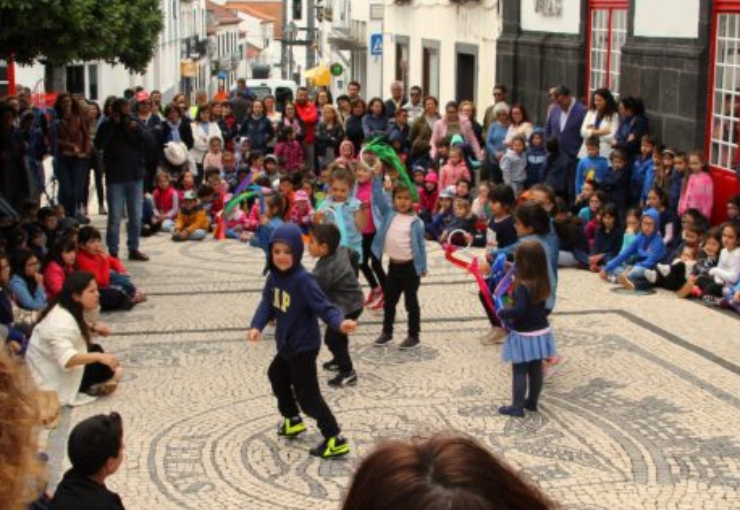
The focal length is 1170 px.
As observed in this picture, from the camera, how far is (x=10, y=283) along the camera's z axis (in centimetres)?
962

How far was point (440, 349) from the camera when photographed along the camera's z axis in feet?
31.5

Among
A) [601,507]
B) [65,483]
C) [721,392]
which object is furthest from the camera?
[721,392]

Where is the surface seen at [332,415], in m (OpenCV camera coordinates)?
(-0.23, 0.98, 7.15)

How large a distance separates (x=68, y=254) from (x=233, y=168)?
7.75m

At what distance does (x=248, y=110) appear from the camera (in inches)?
776

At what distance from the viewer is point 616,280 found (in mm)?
12169

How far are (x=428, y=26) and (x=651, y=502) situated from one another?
19.5 meters

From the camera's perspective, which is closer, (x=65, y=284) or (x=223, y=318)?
(x=65, y=284)

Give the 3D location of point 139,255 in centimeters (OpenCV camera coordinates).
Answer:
(-268, 1, 1372)

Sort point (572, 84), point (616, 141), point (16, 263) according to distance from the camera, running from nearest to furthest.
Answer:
1. point (16, 263)
2. point (616, 141)
3. point (572, 84)

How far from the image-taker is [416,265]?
9.66m

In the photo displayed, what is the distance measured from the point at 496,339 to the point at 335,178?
80.2 inches

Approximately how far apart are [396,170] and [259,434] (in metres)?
7.30

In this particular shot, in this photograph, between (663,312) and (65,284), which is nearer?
(65,284)

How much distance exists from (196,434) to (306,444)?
2.41 feet

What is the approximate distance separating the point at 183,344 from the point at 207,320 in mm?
912

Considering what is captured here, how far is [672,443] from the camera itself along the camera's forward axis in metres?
7.25

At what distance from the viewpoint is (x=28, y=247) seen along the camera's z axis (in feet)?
34.2

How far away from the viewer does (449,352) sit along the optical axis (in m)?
9.49

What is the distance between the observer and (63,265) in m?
10.3

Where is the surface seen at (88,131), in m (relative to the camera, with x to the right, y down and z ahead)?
(-3.34, -1.47, 13.98)
